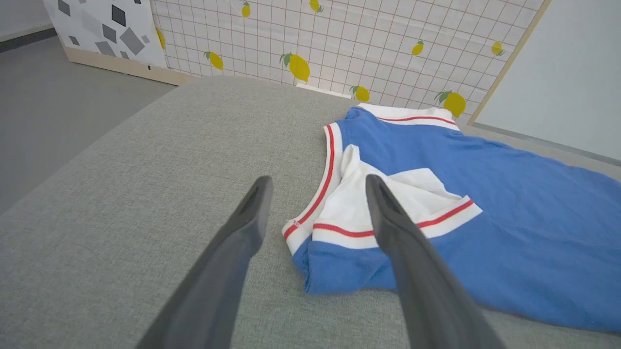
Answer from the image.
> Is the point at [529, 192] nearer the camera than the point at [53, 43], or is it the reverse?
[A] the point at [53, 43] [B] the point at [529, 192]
[B]
